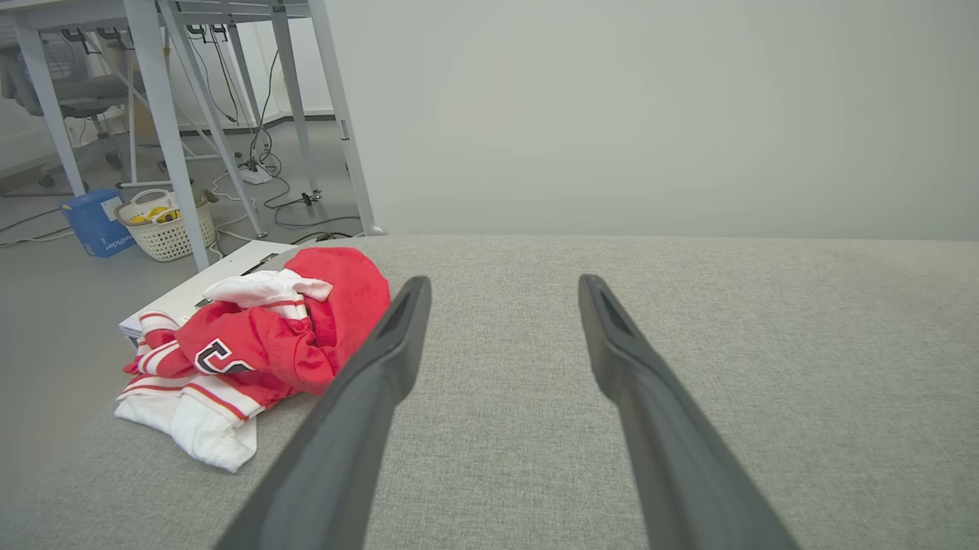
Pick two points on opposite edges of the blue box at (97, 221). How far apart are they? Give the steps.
Actual size ≈ 21.5 cm
Opposite edges: (88, 192), (109, 255)
Size in pixels = √((109 - 88)² + (255 - 192)²) = 66 px
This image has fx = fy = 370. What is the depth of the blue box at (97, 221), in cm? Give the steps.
Depth = focal length × actual size / size in pixels = 370 × 21.5 / 66 = 120.5 cm
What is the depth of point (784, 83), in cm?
51.8
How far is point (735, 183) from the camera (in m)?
0.606
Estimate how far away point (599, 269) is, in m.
0.383
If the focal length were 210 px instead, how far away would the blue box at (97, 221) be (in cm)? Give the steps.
Depth = focal length × actual size / size in pixels = 210 × 21.5 / 66 = 68.4 cm
